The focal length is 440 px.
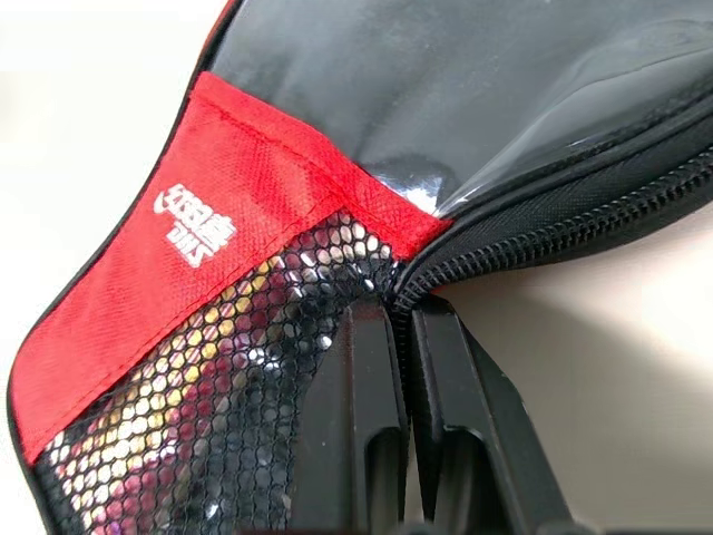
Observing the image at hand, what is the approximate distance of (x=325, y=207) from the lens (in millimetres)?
103

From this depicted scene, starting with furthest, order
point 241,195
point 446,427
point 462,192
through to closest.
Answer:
point 241,195 → point 462,192 → point 446,427

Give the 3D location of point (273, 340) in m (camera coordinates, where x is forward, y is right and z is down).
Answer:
(0.104, -0.018, 0.017)

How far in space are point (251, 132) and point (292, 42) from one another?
1.23 inches

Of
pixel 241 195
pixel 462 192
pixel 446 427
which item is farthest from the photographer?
pixel 241 195

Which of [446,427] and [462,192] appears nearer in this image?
[446,427]

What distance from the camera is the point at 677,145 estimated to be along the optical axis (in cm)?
6.9

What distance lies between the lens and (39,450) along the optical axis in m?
0.128

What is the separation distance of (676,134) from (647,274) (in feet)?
0.109

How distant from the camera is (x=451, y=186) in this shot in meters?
0.091

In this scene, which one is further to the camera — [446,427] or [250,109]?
[250,109]

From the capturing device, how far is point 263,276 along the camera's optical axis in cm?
10.8

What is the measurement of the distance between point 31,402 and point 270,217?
9.8 centimetres

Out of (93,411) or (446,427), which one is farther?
(93,411)

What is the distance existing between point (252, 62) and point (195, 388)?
97 mm

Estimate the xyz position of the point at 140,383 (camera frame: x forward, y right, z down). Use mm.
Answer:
(118, -57, 32)

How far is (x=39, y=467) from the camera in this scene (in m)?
0.126

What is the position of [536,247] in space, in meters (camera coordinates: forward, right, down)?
(0.077, 0.033, -0.003)

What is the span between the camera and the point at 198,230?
12.0 centimetres

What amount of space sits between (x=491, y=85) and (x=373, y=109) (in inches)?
1.12

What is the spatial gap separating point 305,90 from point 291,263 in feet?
0.169

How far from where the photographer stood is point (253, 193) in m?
0.114

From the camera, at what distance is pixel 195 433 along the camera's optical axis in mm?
109
